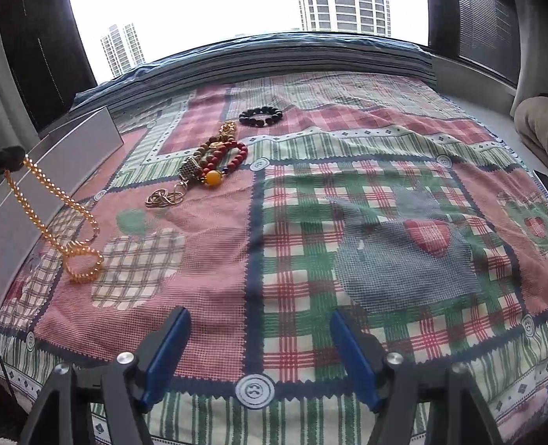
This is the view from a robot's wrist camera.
From the viewpoint of this photo, pixel (x=113, y=196) is 287 mm away.
Pixel (x=220, y=44) is farther from the camera than pixel (x=362, y=173) by 287 mm.
The distance from pixel (x=113, y=196) to pixel (x=380, y=323) is 352 mm.
